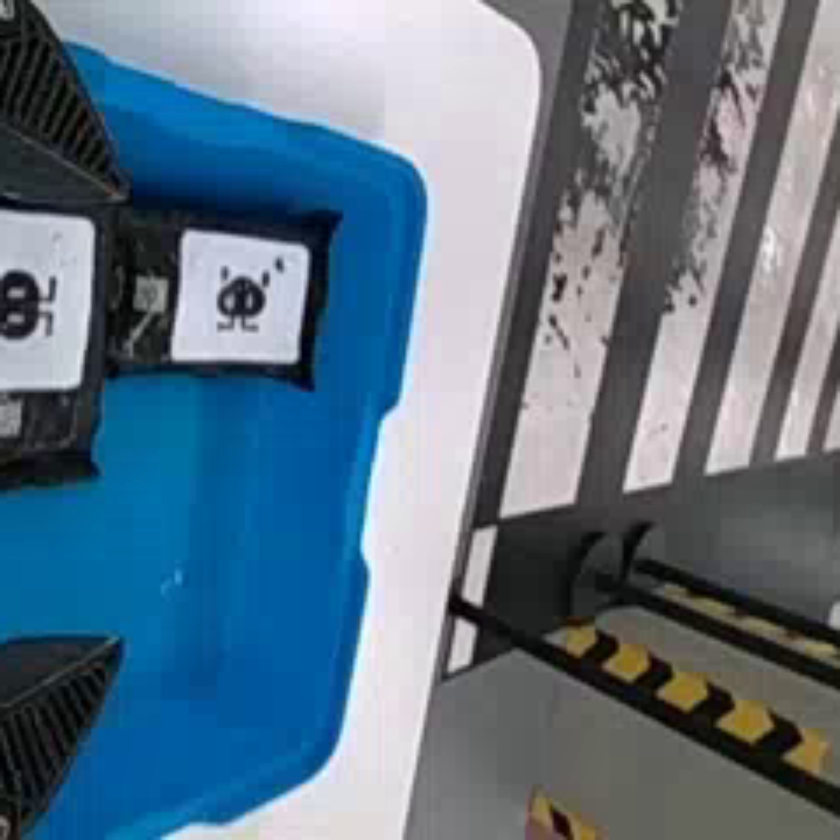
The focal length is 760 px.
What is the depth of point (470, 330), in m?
0.529
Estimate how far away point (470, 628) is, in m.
2.079
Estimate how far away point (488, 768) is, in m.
2.370
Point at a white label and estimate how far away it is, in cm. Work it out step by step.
Location: (8, 299)
Opposite edges: (6, 389), (13, 211)
Span in pixels = √((13 - 6)² + (389 - 211)²) = 178 px
True span ≈ 6.3 cm
Depth = focal length × true span / span in pixels = 760 × 6.3 / 178 = 26.9 cm
